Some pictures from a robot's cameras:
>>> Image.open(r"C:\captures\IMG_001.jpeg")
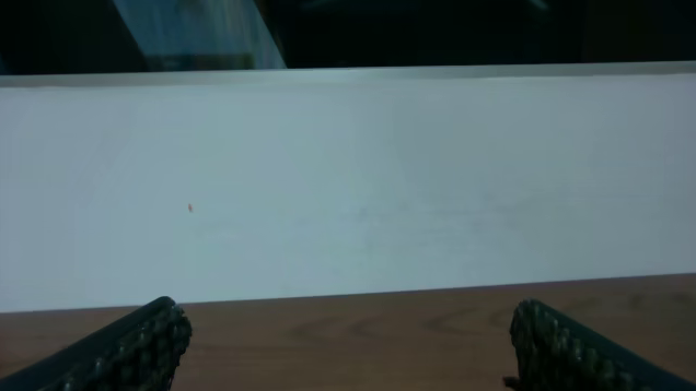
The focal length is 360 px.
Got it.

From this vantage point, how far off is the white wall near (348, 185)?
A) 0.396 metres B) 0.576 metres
B)

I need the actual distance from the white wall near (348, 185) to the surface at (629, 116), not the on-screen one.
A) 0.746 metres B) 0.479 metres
B)

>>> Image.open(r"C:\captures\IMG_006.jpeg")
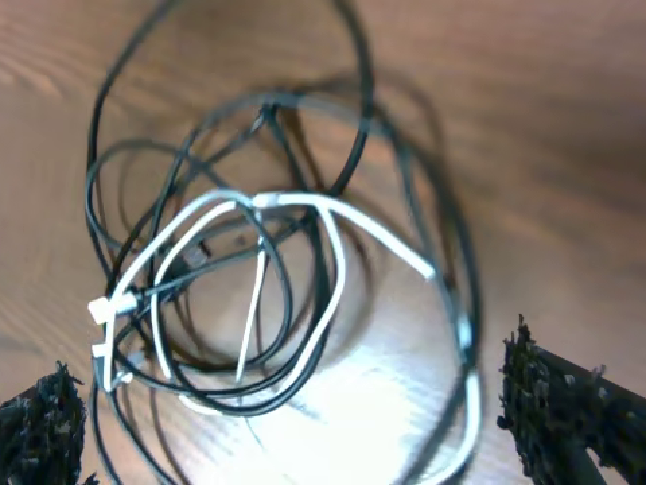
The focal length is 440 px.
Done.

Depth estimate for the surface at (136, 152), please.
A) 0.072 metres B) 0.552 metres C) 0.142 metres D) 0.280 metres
D)

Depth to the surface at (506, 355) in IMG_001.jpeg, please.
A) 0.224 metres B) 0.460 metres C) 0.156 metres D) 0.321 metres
B)

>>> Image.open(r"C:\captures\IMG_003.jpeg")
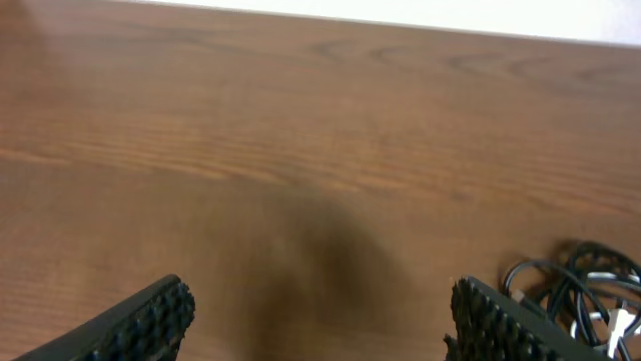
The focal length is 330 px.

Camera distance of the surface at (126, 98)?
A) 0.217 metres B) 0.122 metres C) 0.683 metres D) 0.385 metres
D)

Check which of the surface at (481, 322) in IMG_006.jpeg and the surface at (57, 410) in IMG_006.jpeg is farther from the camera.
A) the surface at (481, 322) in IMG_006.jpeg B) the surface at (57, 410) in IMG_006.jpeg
A)

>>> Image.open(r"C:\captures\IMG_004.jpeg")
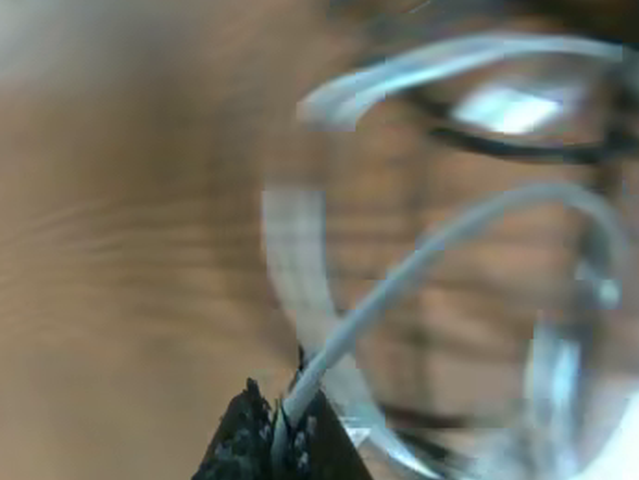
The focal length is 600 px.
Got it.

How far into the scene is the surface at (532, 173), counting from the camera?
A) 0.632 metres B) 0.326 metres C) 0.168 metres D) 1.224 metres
C)

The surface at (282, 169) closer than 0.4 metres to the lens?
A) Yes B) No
A)

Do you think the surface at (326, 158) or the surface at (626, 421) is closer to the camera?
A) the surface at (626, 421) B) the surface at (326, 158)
A)

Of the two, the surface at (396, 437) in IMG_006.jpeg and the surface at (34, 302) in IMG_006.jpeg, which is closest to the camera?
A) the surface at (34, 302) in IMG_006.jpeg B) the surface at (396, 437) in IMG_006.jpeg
B)

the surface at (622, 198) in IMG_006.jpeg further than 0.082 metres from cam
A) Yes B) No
A)

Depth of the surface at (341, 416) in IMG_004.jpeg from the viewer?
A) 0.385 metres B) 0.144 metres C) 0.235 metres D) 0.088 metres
C)

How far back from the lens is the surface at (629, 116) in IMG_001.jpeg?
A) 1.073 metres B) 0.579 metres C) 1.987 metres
B)

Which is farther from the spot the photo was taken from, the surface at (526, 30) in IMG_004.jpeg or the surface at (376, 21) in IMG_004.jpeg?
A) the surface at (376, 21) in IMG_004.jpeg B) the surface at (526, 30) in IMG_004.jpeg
A)

